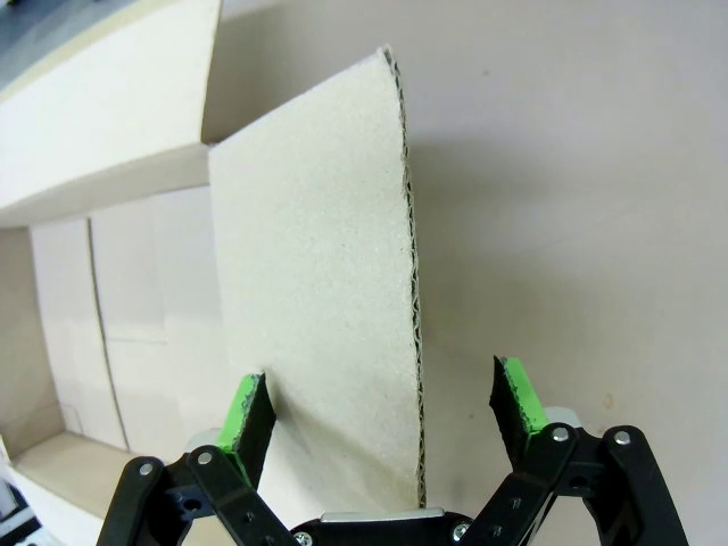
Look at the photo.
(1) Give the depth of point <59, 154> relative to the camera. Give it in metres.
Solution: 0.191 metres.
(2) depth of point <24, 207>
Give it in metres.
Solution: 0.240 metres.
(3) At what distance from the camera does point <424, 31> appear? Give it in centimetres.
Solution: 23.1 centimetres.
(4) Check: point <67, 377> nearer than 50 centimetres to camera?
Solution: Yes.
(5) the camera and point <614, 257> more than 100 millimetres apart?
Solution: Yes.
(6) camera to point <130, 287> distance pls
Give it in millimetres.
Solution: 316 millimetres.
